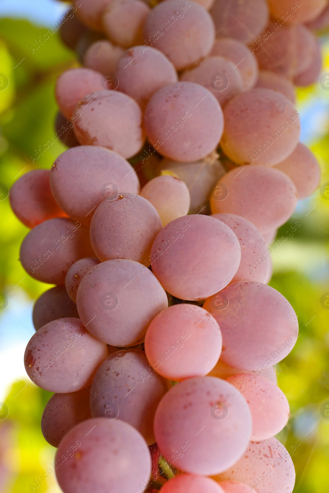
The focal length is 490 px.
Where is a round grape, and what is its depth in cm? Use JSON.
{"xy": [202, 426], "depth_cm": 9.4}
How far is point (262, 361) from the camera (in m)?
0.115
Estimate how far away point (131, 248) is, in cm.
12.1
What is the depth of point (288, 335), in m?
0.113
